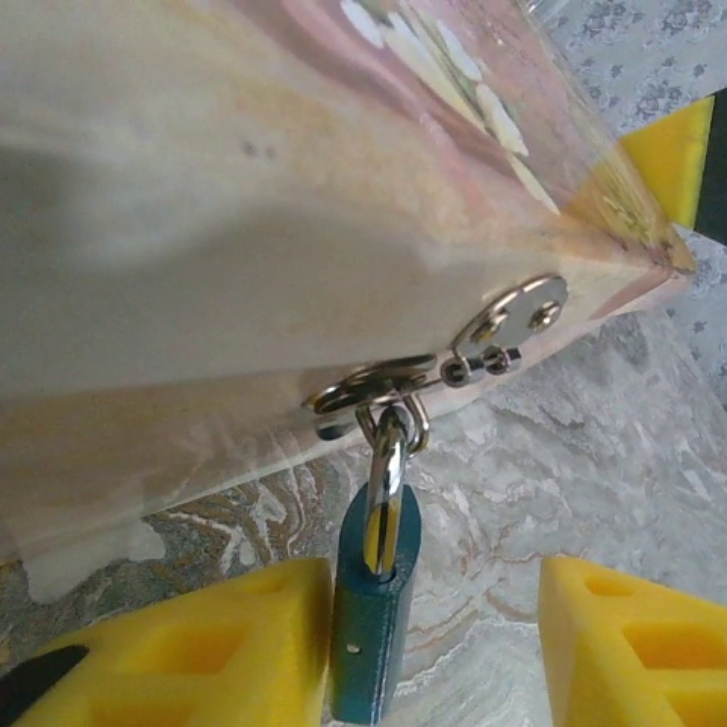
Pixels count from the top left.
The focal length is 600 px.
How much should the hand move in the plane perpendicular to the gripper's axis to point right at the small blue padlock (mm)?
7 left, 17 up
Report the depth value at the small blue padlock. Report lengths in mm.
80
